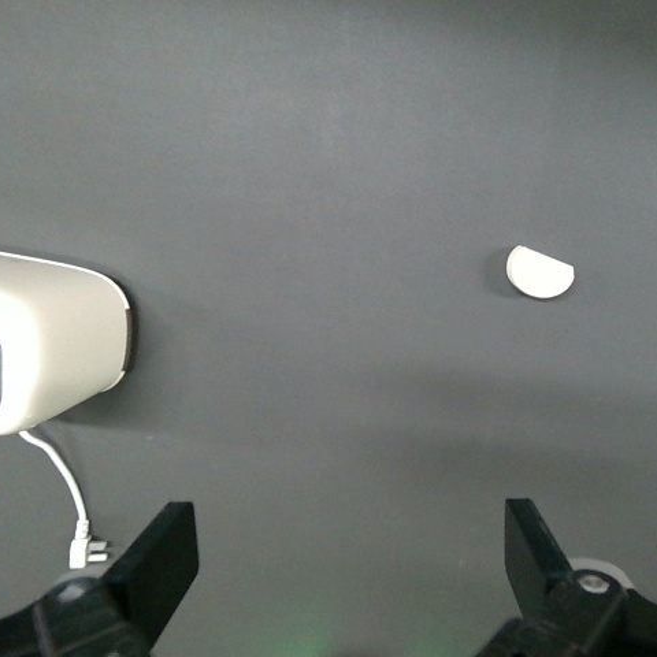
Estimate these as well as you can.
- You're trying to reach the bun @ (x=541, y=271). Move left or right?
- Right.
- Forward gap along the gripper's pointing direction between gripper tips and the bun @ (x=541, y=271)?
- Around 372 millimetres.
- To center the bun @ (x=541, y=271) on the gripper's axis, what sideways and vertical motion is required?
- 164 millimetres right, 92 millimetres up.
